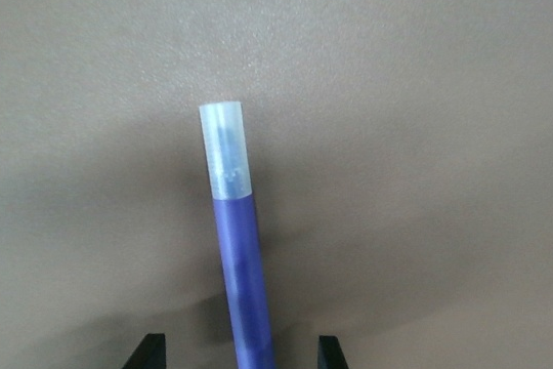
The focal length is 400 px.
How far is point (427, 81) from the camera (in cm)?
15.7
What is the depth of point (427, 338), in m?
0.180
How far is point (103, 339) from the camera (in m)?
0.163
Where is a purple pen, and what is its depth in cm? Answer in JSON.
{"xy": [223, 130], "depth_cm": 14.1}
